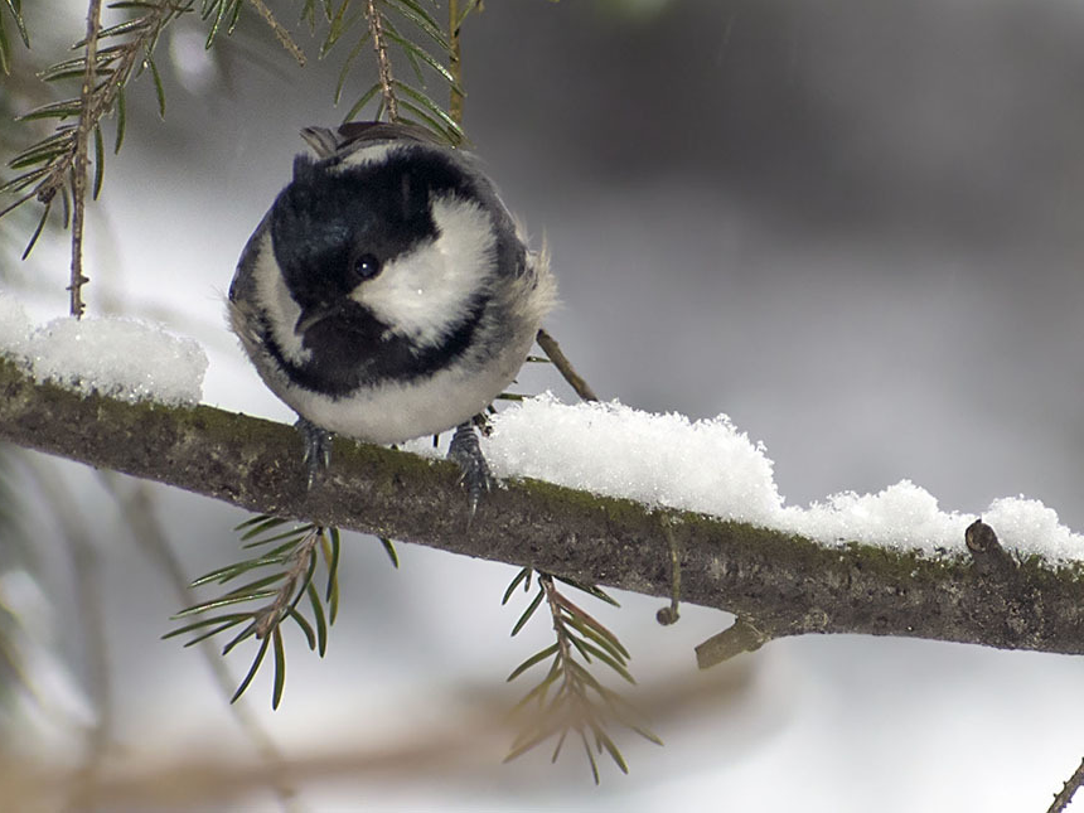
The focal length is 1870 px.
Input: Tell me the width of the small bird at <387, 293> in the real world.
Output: 53 millimeters
